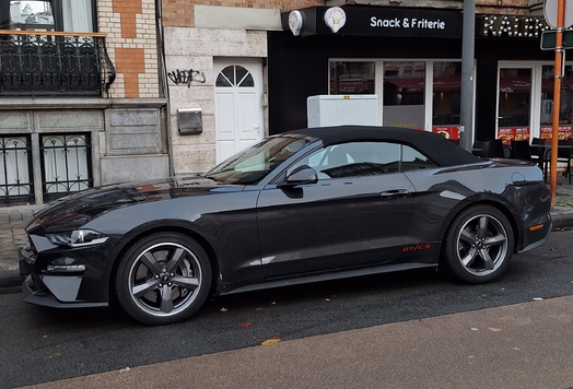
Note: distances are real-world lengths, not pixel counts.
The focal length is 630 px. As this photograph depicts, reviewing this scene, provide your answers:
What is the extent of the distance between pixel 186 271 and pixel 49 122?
664cm

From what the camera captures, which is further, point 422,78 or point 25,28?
point 422,78

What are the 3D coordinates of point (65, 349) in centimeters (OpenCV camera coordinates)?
(-158, 111, 447)

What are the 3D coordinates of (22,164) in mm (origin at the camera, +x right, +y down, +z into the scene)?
(-4476, -509, 10637)

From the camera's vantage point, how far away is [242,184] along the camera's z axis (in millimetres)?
5329

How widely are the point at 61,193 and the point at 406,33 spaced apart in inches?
273

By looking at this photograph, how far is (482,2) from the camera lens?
13.6 meters

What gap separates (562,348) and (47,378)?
3.44m

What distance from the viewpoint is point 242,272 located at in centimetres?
510

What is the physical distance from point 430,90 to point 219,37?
4853 mm

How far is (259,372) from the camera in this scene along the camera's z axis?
4006 millimetres

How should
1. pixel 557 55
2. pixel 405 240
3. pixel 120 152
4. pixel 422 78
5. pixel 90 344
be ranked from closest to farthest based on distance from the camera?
pixel 90 344, pixel 405 240, pixel 557 55, pixel 120 152, pixel 422 78

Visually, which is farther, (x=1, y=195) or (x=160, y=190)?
(x=1, y=195)

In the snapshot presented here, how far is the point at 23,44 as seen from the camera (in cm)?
1033

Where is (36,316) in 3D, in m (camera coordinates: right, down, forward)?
(-2.09, 1.02, 5.23)

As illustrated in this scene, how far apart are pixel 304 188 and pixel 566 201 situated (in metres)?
6.76

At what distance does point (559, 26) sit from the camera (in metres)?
9.20

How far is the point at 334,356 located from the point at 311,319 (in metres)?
0.83

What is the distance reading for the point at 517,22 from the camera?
12.8 metres

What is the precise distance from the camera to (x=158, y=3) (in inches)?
441

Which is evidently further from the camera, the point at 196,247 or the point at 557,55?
the point at 557,55

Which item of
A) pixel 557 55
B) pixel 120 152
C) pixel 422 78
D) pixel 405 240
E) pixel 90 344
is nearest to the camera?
pixel 90 344

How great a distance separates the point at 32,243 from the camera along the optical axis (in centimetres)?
479
